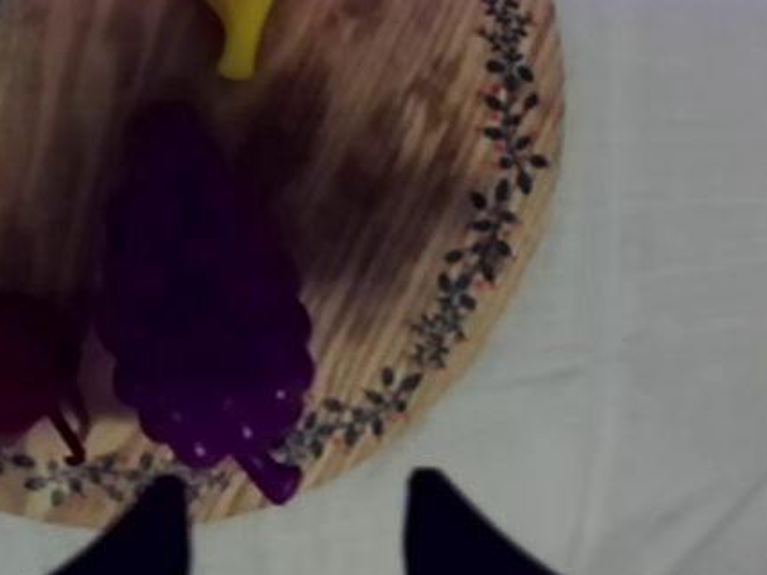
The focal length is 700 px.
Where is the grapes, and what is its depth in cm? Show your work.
Position in the image: (203, 325)
Edge pixels: (101, 288), (309, 316)
Size in pixels = sqrt((309 - 101)^2 + (316 - 288)^2) = 210 px
Real size: about 6.2 cm
Depth = focal length * real size / size in pixels = 700 * 6.2 / 210 = 20.7 cm
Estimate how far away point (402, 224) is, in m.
0.242
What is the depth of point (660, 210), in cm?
27.0
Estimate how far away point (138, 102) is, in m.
0.211
